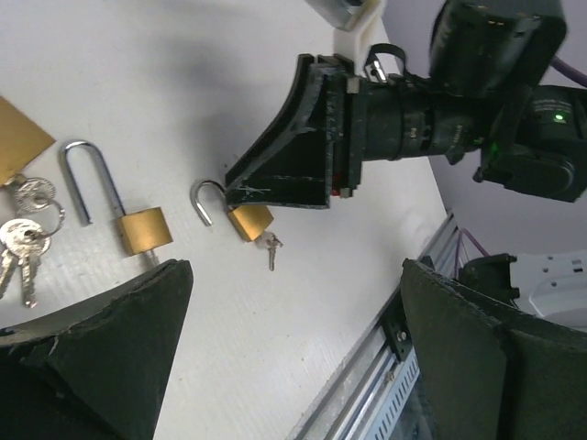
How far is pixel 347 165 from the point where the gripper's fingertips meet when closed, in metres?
0.130

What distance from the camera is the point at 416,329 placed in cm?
12.7

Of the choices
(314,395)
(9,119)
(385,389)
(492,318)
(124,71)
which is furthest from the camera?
(385,389)

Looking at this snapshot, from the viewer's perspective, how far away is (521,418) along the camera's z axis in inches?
2.72

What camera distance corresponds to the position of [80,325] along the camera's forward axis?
0.079 metres

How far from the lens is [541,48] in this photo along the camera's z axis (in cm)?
20.9

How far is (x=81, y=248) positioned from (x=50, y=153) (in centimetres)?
5.9

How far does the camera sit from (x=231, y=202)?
27.8cm

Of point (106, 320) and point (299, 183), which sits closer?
point (106, 320)

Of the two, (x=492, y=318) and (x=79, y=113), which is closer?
(x=492, y=318)

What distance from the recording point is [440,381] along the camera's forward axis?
0.106 meters

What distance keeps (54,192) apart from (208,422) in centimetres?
18.3

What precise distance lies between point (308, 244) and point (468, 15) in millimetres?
238

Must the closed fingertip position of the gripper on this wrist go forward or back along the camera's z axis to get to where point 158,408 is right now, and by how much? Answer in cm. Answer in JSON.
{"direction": "back", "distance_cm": 3.2}

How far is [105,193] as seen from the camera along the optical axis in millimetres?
230

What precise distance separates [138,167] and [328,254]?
8.68 inches

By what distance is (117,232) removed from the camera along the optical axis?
231 millimetres

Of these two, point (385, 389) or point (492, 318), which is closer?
point (492, 318)

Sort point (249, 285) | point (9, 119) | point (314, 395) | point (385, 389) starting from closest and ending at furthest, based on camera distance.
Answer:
1. point (9, 119)
2. point (249, 285)
3. point (314, 395)
4. point (385, 389)

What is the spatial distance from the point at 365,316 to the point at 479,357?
0.358m

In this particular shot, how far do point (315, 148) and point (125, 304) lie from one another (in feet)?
0.614

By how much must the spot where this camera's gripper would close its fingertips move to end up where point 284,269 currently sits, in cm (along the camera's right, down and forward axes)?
(-0.9, 2.6, 19.2)

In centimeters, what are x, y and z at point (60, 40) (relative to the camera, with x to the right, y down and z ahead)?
(-14.9, -11.7, 22.7)

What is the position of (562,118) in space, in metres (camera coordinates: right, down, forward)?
(0.184, -0.072, 0.244)

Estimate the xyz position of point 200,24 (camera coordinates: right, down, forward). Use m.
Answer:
(-0.084, -0.179, 0.319)

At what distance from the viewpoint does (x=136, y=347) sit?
101 mm

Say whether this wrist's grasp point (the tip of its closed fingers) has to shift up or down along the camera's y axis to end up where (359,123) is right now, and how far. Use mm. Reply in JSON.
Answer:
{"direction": "up", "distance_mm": 85}
